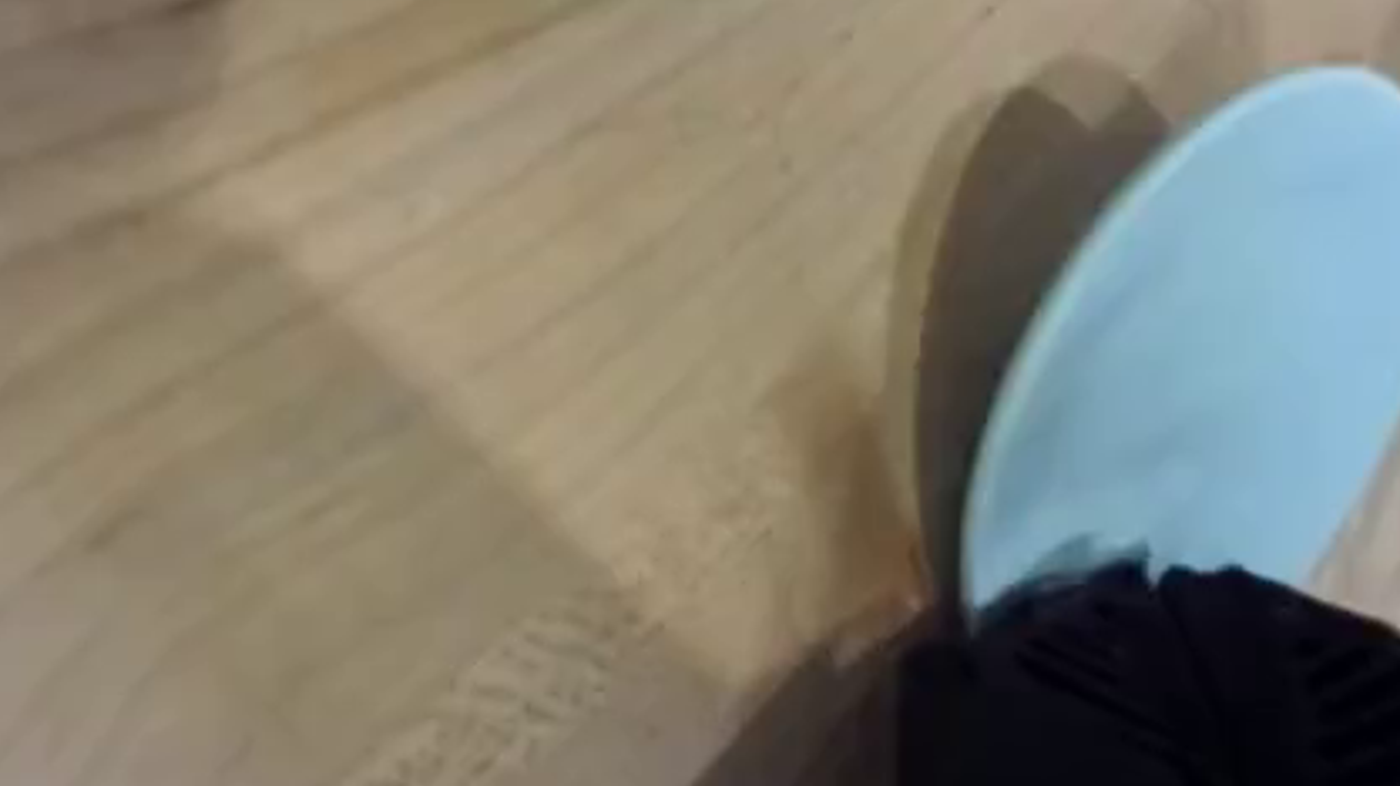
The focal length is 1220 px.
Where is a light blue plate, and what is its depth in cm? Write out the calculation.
Location: (1220, 357)
Endpoints: (1123, 557), (1366, 70)
Size in pixels = √((1366 - 1123)² + (557 - 70)²) = 544 px
True size ≈ 7.9 cm
Distance = focal length × true size / size in pixels = 1220 × 7.9 / 544 = 17.7 cm
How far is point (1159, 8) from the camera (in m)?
0.22
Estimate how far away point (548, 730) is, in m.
0.12
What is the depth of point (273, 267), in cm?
9.2
